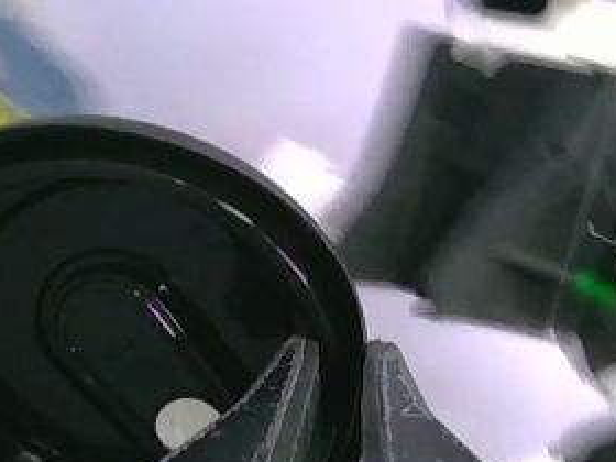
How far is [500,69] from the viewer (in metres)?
0.329

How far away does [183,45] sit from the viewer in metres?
0.908

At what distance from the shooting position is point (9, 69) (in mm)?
846

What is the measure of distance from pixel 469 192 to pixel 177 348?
0.193 meters

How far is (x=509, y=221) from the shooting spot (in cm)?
28.5

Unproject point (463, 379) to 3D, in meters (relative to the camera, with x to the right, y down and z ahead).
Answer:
(0.165, 0.157, 0.899)

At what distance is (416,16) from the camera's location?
0.836 m

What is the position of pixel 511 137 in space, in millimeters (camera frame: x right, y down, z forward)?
(78, -36, 325)

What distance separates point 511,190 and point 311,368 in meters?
0.176

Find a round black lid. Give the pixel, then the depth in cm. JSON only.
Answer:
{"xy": [86, 315], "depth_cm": 16.1}

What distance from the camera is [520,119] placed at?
12.76 inches

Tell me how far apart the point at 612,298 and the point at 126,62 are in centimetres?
65.4

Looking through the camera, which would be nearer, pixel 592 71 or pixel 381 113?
pixel 592 71

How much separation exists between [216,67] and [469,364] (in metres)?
0.406

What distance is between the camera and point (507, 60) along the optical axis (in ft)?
1.078

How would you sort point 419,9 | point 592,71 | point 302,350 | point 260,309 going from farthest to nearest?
1. point 419,9
2. point 592,71
3. point 260,309
4. point 302,350

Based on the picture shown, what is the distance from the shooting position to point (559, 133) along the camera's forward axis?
29.8cm

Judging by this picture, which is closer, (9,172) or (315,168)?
(9,172)
